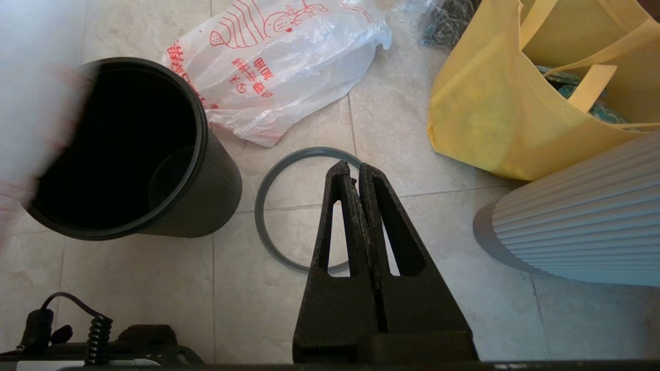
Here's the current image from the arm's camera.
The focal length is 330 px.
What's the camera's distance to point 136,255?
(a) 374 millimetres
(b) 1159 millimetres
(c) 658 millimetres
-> (c)
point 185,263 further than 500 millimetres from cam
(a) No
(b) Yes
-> (b)
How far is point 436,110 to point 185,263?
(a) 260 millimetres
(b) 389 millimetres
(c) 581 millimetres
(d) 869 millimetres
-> (c)
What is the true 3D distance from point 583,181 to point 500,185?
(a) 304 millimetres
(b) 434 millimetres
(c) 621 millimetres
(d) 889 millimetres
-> (a)
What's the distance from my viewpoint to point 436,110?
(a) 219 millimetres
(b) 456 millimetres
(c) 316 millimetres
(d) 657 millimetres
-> (d)
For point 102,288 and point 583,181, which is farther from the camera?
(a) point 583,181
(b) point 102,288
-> (b)
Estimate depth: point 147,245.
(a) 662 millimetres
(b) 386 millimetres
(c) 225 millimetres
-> (a)
